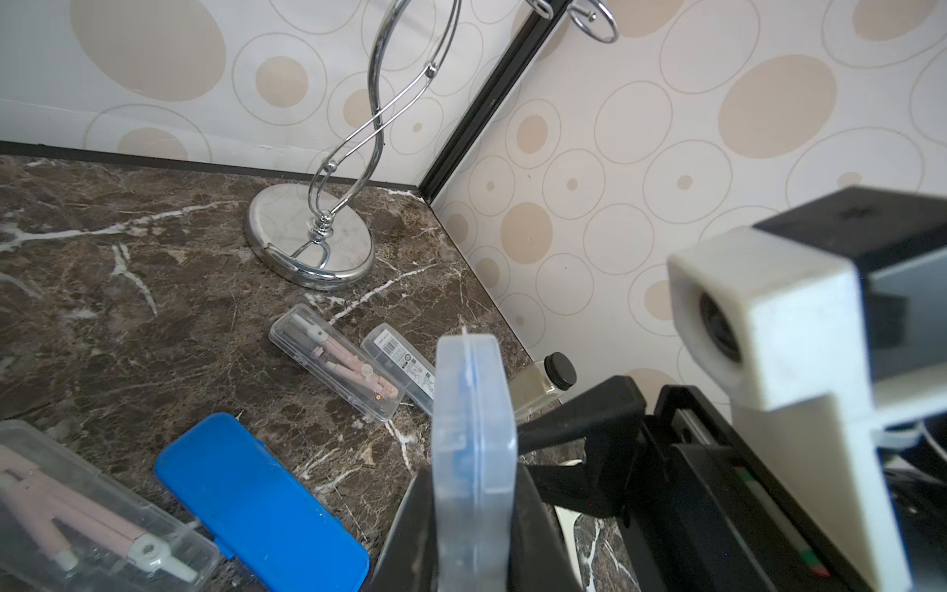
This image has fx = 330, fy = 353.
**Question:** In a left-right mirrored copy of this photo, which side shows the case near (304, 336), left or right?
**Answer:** right

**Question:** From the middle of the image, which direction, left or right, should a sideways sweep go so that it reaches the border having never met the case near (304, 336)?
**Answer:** right

